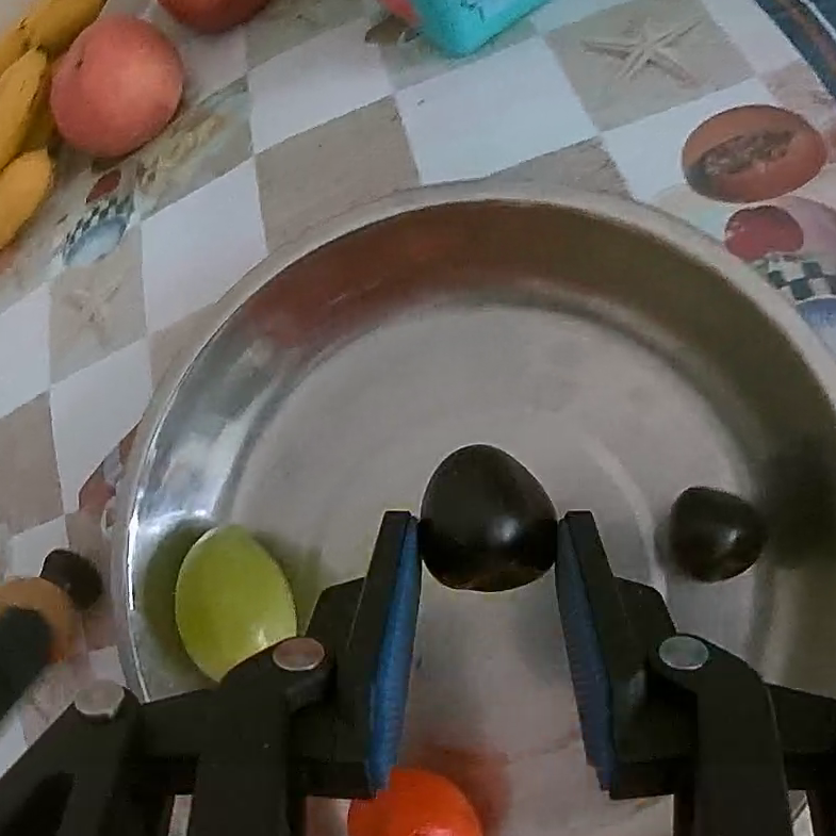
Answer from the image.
Prompt: Which way should the wrist shift in the image, left or right, to go from hovering above the green fruit at (231,590) to hovering above the dark fruit at (486,518)?
Response: right

Prompt: If the gripper always grabs whichever remaining object is closest to the camera, would it grab the dark fruit at (486,518) later than the green fruit at (231,590)?
Response: no

Prompt: If the steel bowl at (580,335) gets towed away from the middle of the image, which side goes last, right or left?
Response: left

Prompt: First claim: the green fruit at (231,590) is closer to the camera than the dark fruit at (486,518). Second claim: the dark fruit at (486,518) is closer to the camera than the green fruit at (231,590). Which should be rejected, the second claim or the first claim?
Response: the first claim

Prompt: If a box is put right beside the dark fruit at (486,518) on its right-hand side in the picture, is it horizontally closer to the green fruit at (231,590) than the dark fruit at (486,518) is?
Response: no

